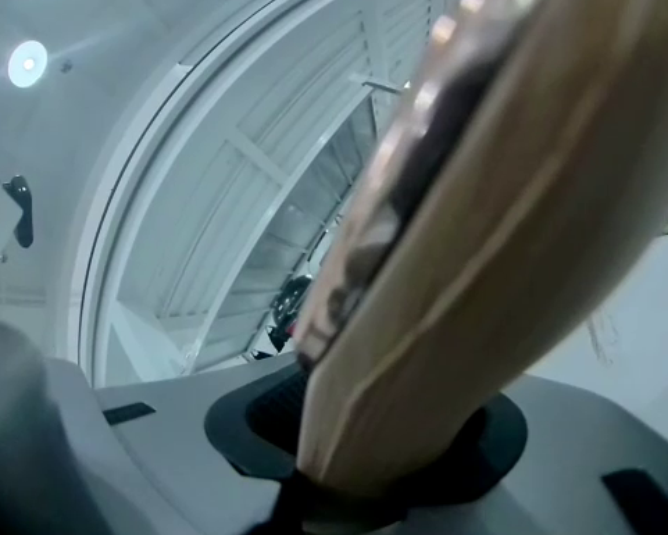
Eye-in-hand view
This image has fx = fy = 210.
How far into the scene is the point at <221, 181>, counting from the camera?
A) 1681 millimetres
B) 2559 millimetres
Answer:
A
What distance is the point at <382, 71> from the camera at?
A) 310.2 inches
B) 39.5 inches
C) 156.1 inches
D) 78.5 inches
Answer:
D
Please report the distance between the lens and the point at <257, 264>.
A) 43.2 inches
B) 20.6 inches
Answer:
A
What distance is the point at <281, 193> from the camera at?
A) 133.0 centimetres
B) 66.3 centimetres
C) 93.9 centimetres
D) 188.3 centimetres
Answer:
C
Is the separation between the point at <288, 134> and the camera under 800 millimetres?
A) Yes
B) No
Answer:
B
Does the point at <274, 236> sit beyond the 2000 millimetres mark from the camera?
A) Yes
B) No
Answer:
B
